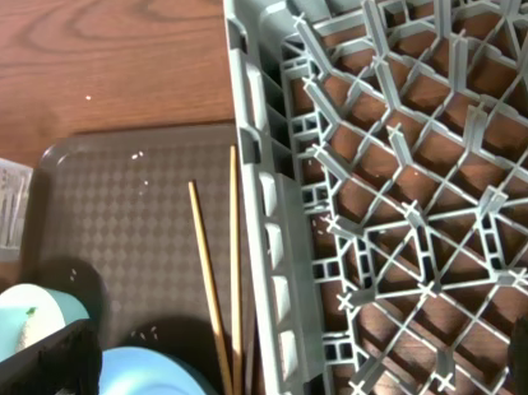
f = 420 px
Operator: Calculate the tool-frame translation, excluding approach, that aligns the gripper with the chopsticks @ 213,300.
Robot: Move the gripper 9.1 centimeters left and 17.7 centimeters down.
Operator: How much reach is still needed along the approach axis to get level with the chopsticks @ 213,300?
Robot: Looks like 24.6 centimeters.
